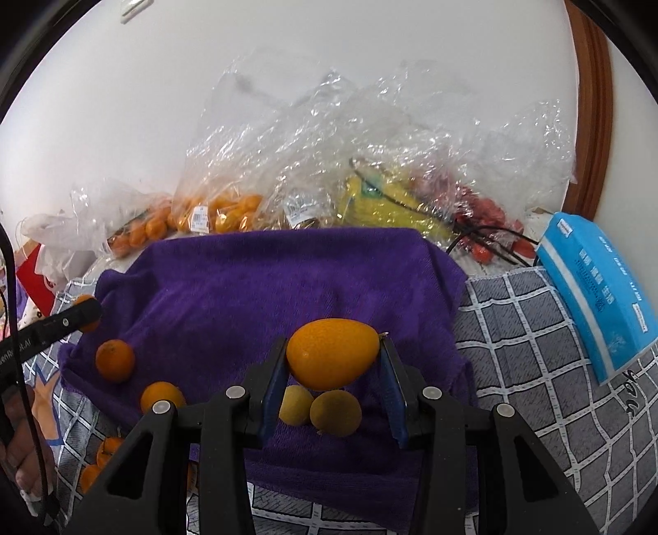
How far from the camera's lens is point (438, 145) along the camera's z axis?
20.3 centimetres

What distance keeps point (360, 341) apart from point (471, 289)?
14.9 cm

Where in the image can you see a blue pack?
[596,296]

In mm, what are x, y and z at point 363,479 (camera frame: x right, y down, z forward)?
(13, 89, 87)

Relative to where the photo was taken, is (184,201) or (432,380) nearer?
(432,380)

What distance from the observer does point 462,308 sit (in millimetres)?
194

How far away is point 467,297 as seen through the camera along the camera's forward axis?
7.85 inches

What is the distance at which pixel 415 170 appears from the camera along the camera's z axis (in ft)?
0.768

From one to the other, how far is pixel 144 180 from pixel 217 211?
26.2 cm

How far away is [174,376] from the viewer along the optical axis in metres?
0.166

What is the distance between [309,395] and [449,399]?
9.0cm

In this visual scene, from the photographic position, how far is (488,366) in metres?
0.148

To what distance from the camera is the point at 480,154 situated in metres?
0.272

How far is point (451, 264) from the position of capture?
19.8 cm

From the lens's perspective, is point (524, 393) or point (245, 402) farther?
point (524, 393)

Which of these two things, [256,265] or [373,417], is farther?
[256,265]

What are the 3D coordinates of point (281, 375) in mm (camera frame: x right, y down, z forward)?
(-20, 37, 92)

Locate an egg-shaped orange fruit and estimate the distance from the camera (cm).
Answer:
[332, 359], 9.6 cm

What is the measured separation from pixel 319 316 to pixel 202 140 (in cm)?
29.6
